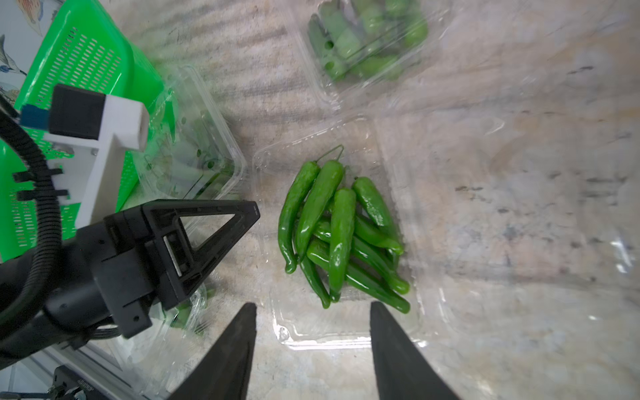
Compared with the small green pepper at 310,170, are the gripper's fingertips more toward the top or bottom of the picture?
bottom

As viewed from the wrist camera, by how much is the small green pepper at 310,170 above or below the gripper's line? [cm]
up by 0.8 centimetres

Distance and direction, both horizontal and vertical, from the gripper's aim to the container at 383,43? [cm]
right by 6.4 centimetres, up by 11.0 centimetres

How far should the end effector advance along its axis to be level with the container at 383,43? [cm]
18.2 centimetres

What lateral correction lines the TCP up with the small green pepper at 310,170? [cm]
left by 0.4 centimetres

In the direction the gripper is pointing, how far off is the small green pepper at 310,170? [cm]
14.3 centimetres

